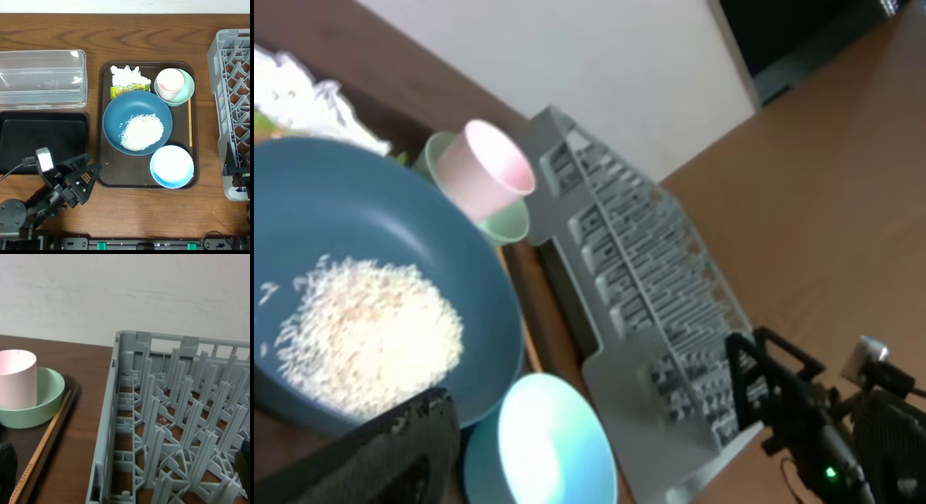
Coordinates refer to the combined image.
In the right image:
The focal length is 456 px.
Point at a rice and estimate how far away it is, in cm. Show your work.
Pixel: (366, 336)
Opposite edges: (295, 310), (453, 366)
Apparent size = √((453 − 295)² + (366 − 310)²) = 168 px
True size ≈ 10.2 cm
Depth = focal length × true size ÷ apparent size = 456 × 10.2 ÷ 168 = 27.7 cm
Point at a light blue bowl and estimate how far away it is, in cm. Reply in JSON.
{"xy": [546, 448], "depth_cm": 36.5}
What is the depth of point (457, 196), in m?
0.373
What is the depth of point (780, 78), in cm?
107.8
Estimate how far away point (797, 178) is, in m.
1.037
